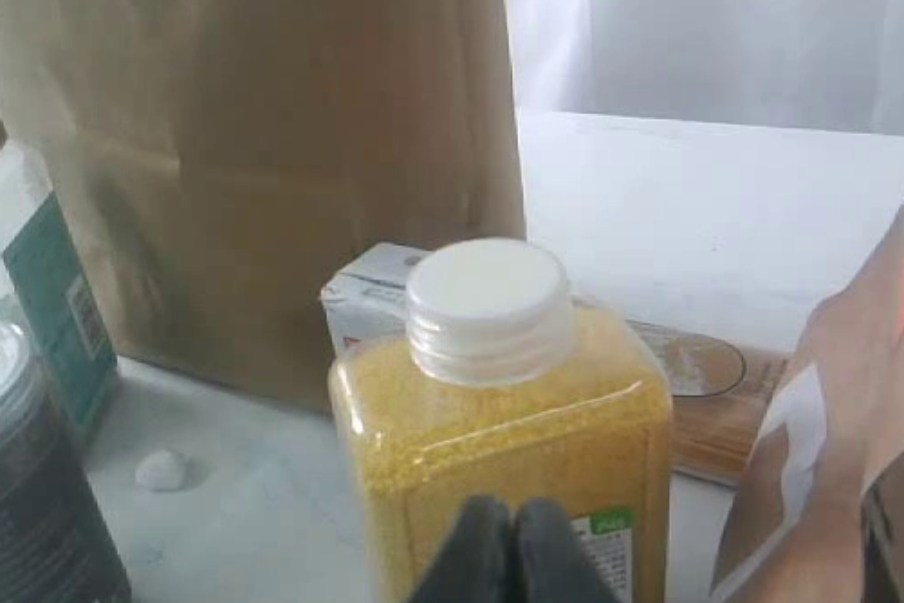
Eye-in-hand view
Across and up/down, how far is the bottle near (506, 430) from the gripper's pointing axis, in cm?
Move the gripper 0.1 cm to the right and 2.5 cm down.

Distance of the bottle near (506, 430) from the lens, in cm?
It's about 21.2 cm away.

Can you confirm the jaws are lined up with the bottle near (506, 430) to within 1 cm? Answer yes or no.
no

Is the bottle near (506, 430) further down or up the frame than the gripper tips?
In the frame, the bottle near (506, 430) appears further up.

